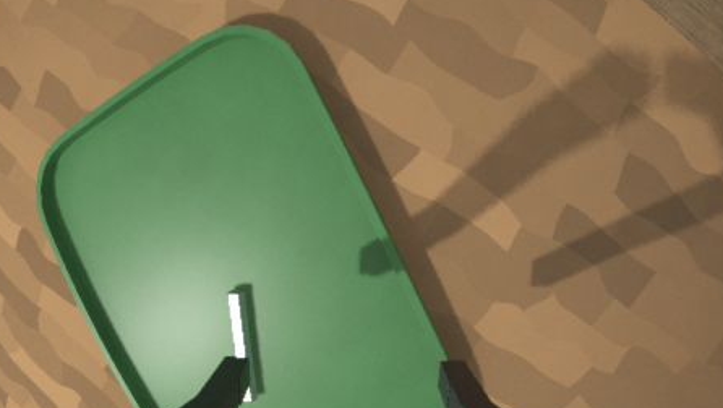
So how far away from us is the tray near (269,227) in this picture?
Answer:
The tray near (269,227) sits 0.212 meters from the camera.
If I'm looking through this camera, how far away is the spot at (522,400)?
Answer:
From where the picture was taken, the spot at (522,400) is about 0.212 meters away.
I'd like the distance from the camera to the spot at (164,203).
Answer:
The spot at (164,203) sits 0.217 meters from the camera.
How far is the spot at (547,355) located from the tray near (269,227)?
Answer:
The actual distance between the spot at (547,355) and the tray near (269,227) is close to 0.146 meters.
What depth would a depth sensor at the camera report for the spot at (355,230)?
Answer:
From the viewpoint of this photo, the spot at (355,230) is 0.208 meters away.
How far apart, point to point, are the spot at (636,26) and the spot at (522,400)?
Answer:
The spot at (636,26) and the spot at (522,400) sit about 0.189 meters from each other.
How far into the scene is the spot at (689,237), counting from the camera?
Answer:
Seen from the camera, the spot at (689,237) lies at a depth of 0.194 meters.
